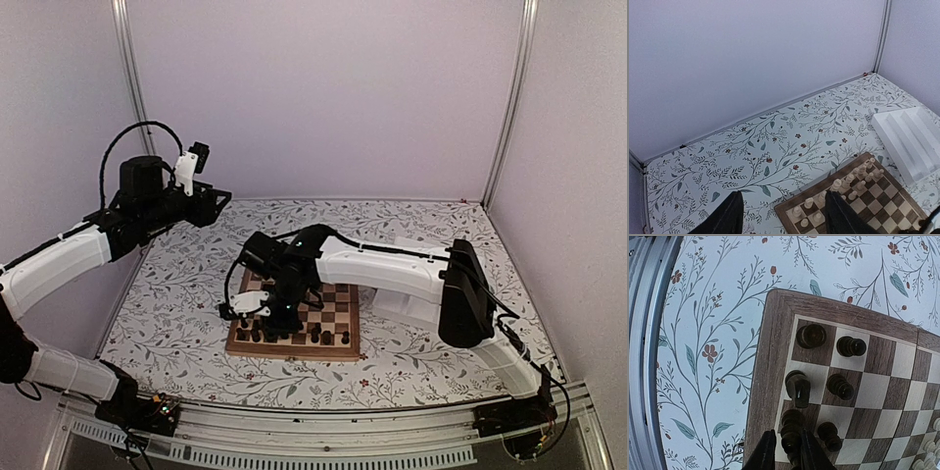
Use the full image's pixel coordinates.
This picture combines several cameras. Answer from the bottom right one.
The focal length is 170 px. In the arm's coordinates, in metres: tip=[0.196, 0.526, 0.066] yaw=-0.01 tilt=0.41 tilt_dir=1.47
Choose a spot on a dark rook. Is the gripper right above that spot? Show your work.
Dark rook: pixel (811, 336)
Spot straight below the gripper: (787, 437)
Offset right in the image ≈ 0.014 m
Offset up in the image ≈ 0.060 m
Image right, in the arm's axes = (cos(yaw), sin(yaw)) = (cos(-0.01), sin(-0.01)) = (1.000, -0.010)
Image up, in the arm's axes = (-sin(yaw), cos(yaw)) = (0.010, 1.000)
Move = offset right × image right + offset up × image up = 0.014 × (1.000, -0.010) + 0.060 × (0.010, 1.000) = (0.015, 0.060) m
Target = tip + move = (0.196, 0.526) + (0.015, 0.060) = (0.211, 0.586) m
Distance to move = √(0.015² + 0.060²) = 0.062 m
Lined up (within 0.02 m)? 0.062 ≥ 0.02, so no
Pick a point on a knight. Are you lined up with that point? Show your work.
Knight: pixel (798, 384)
Spot straight below the gripper: (787, 437)
Offset right in the image ≈ 0.006 m
Offset up in the image ≈ 0.034 m
Image right, in the arm's axes = (cos(yaw), sin(yaw)) = (cos(-0.01), sin(-0.01)) = (1.000, -0.010)
Image up, in the arm's axes = (-sin(yaw), cos(yaw)) = (0.010, 1.000)
Move = offset right × image right + offset up × image up = 0.006 × (1.000, -0.010) + 0.034 × (0.010, 1.000) = (0.006, 0.034) m
Target = tip + move = (0.196, 0.526) + (0.006, 0.034) = (0.202, 0.560) m
Distance to move = √(0.006² + 0.034²) = 0.035 m
Lined up (within 0.02 m)? 0.035 ≥ 0.02, so no
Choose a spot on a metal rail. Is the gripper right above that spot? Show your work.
Metal rail: pixel (648, 309)
Spot straight below the gripper: (787, 437)
Offset right in the image ≈ -0.152 m
Offset up in the image ≈ 0.101 m
Image right, in the arm's axes = (cos(yaw), sin(yaw)) = (cos(-0.01), sin(-0.01)) = (1.000, -0.010)
Image up, in the arm's axes = (-sin(yaw), cos(yaw)) = (0.010, 1.000)
Move = offset right × image right + offset up × image up = -0.152 × (1.000, -0.010) + 0.101 × (0.010, 1.000) = (-0.151, 0.103) m
Target = tip + move = (0.196, 0.526) + (-0.151, 0.103) = (0.045, 0.629) m
Distance to move = √((-0.151)² + 0.103²) = 0.183 m
Lined up (within 0.02 m)? 0.183 ≥ 0.02, so no
